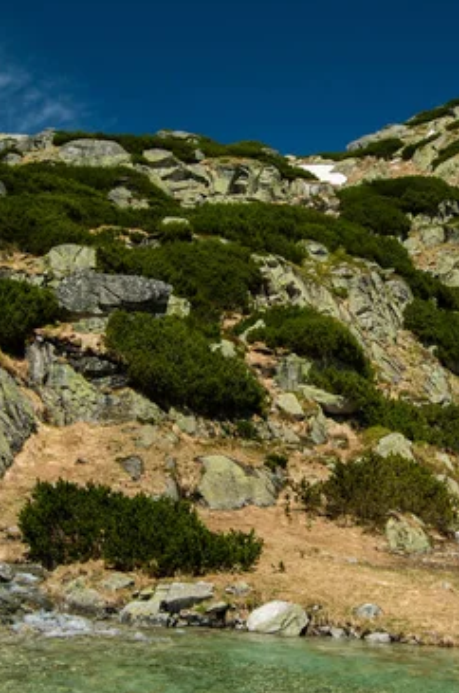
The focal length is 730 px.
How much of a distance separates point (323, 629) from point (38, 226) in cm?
2034

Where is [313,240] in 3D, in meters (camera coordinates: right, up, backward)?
(3.99, 5.02, -34.24)

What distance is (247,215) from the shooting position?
34.8 meters

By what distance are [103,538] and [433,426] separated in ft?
45.2

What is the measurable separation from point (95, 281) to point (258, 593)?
13.3m

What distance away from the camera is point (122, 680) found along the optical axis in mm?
8691

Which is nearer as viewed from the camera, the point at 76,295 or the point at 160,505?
the point at 160,505

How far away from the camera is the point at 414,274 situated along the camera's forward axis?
112 ft

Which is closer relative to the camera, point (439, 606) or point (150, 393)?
point (439, 606)

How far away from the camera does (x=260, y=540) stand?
14815 mm

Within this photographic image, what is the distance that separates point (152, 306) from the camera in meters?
24.3

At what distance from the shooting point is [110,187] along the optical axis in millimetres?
39549

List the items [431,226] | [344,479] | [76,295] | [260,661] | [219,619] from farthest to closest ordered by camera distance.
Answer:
[431,226], [76,295], [344,479], [219,619], [260,661]

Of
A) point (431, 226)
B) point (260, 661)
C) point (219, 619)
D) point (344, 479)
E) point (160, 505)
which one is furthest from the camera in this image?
point (431, 226)

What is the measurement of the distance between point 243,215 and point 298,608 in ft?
82.1

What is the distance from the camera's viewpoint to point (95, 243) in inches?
1071

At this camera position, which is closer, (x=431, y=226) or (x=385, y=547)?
(x=385, y=547)

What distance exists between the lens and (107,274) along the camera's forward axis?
2472 cm

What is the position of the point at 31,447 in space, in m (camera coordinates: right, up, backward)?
(-5.00, -2.53, -18.47)

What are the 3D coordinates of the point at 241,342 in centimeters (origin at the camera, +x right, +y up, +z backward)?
(42, 14, -2495)

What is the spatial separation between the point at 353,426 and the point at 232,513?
6819 mm

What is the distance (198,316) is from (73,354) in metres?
5.77

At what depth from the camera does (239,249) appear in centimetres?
2978
